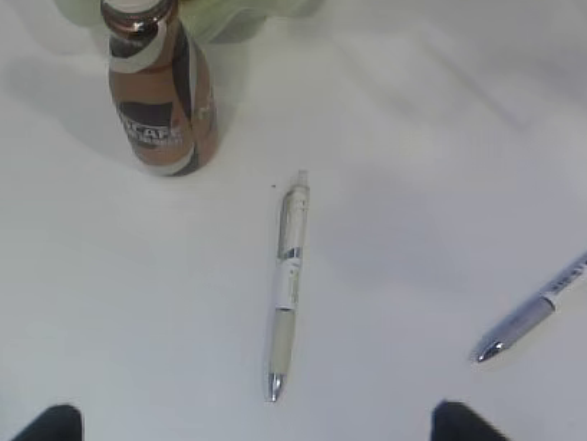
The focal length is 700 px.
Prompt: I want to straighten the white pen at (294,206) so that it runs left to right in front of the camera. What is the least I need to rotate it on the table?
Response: approx. 85°

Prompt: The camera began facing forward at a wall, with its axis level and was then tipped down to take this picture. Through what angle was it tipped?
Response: approx. 67°

